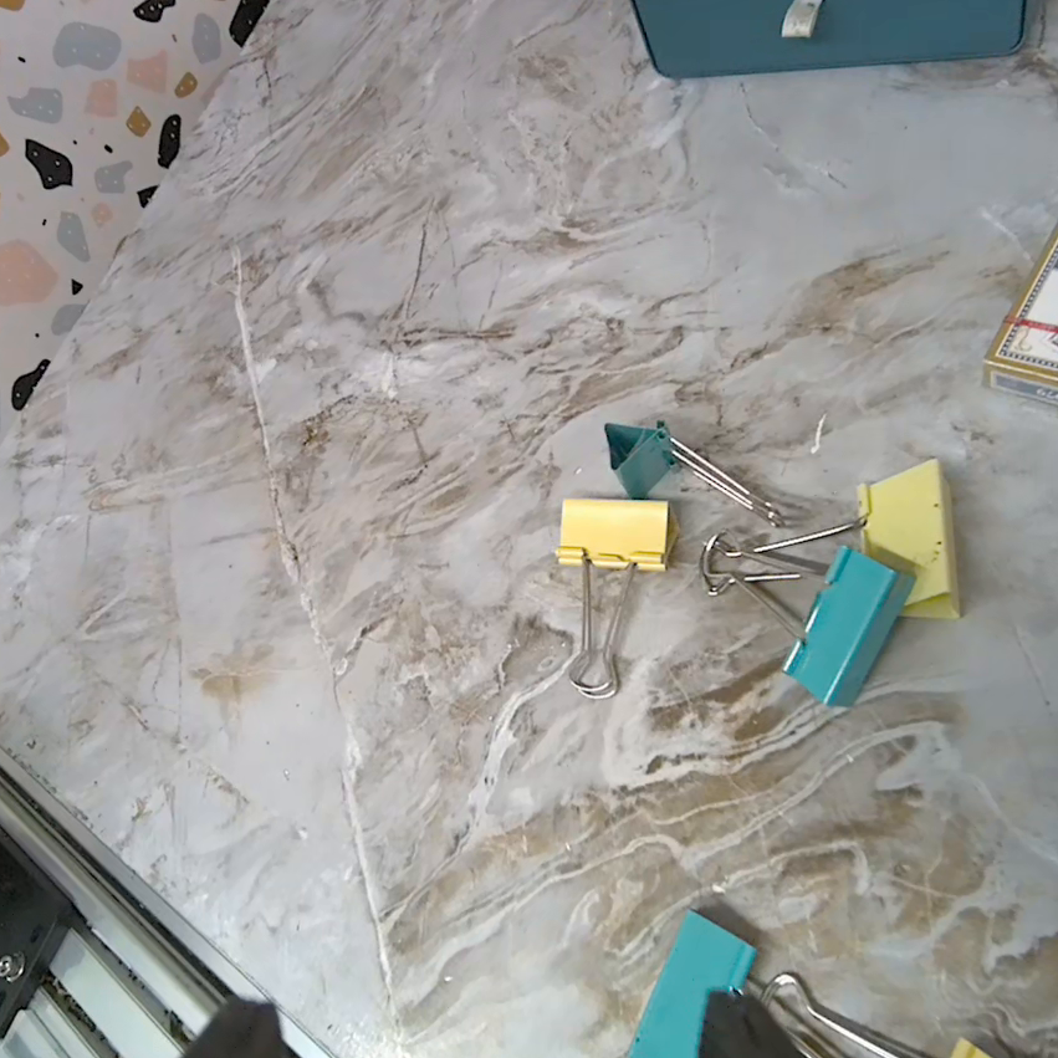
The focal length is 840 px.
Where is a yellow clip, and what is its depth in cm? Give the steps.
Pixel: (904, 507)
Edge pixels: (901, 474), (919, 617)
Size in pixels = √((919 − 901)² + (617 − 474)²) = 144 px
Actual size ≈ 5.2 cm
Distance from the camera = focal length × actual size / size in pixels = 840 × 5.2 / 144 = 30.3 cm
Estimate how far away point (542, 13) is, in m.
0.566
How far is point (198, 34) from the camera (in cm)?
78.8
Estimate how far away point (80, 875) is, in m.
0.458
